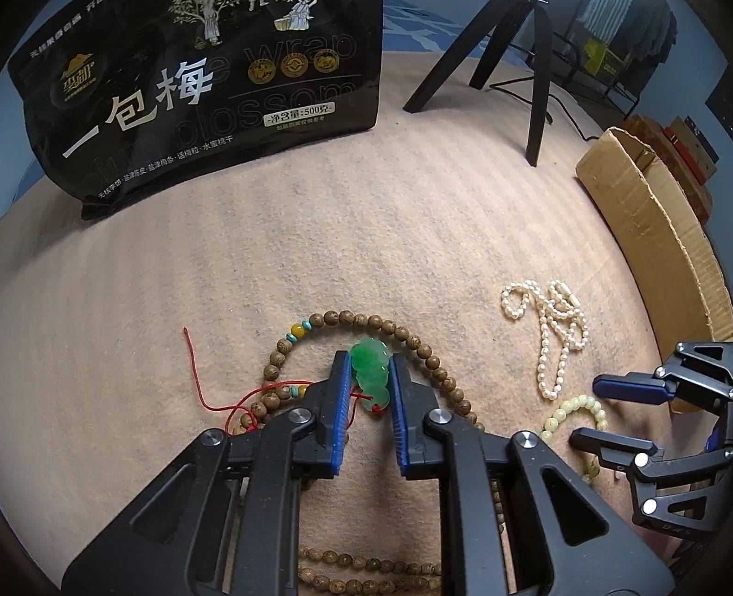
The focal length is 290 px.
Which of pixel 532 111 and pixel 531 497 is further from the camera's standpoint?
pixel 532 111

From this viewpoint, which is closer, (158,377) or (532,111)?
(158,377)

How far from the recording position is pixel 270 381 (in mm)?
114

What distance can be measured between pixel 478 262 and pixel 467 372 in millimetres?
61

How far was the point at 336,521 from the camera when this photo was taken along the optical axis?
0.309 feet

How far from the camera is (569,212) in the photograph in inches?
7.16

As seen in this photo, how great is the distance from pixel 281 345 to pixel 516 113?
12.79 inches

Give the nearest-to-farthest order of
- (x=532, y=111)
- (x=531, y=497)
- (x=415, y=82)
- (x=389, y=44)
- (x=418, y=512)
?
(x=531, y=497)
(x=418, y=512)
(x=532, y=111)
(x=415, y=82)
(x=389, y=44)

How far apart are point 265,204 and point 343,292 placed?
0.07 metres

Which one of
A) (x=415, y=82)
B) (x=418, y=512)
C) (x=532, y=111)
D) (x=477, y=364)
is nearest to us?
(x=418, y=512)

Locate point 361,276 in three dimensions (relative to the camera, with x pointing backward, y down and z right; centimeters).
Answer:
(-13.8, -1.0, -0.2)

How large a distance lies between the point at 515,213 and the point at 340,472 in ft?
0.60

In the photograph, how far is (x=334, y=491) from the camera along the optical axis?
100mm

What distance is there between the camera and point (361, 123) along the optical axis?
0.17 meters

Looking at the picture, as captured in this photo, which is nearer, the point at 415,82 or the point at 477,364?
the point at 477,364

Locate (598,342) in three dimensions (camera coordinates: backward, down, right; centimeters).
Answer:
(-14.0, 3.0, 15.1)

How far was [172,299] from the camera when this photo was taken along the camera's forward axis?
121 millimetres

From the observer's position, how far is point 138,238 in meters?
0.13

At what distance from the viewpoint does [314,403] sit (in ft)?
0.29

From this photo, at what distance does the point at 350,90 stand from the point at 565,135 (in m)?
0.28

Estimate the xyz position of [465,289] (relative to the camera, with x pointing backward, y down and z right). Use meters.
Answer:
(-0.142, -0.004, 0.051)

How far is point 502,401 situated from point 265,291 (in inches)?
4.96

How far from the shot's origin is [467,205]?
6.50 inches
